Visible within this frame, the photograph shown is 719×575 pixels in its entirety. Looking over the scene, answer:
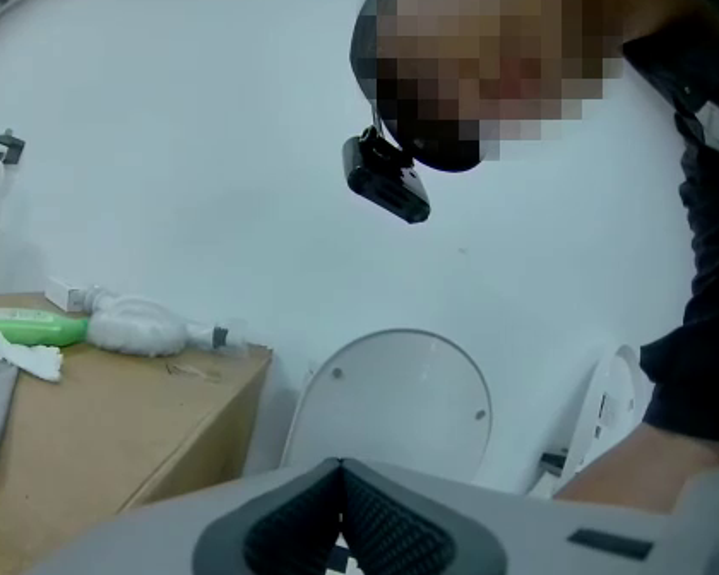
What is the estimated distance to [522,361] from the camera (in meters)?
0.669

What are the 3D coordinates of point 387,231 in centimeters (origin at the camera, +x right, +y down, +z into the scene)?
(6.8, -13.4, 62.5)

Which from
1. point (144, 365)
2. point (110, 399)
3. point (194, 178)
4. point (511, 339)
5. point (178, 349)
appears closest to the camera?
point (110, 399)

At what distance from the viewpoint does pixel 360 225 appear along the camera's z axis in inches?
24.30

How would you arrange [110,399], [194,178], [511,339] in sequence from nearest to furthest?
1. [110,399]
2. [194,178]
3. [511,339]

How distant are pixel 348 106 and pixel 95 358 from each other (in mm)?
766

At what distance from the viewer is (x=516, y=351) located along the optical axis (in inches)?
26.20

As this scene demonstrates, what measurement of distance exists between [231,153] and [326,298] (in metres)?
0.439

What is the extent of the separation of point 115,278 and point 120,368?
16.87 inches

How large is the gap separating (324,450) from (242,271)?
0.437 m

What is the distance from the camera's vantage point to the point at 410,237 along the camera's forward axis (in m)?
0.632

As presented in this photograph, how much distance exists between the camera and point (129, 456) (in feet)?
0.461

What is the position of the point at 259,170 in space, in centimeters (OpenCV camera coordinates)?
(-23.6, -29.3, 59.0)

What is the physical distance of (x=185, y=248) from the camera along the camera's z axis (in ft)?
1.841

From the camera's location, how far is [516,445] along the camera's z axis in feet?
2.186

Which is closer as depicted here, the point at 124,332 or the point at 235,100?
the point at 124,332

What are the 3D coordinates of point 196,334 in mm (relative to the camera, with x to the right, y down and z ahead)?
(-337, 89, 466)

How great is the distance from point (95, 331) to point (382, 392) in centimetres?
49.0

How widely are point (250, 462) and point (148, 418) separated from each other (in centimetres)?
49.9

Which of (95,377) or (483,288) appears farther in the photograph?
(483,288)

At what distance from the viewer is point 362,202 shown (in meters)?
0.619

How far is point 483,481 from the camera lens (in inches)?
25.56
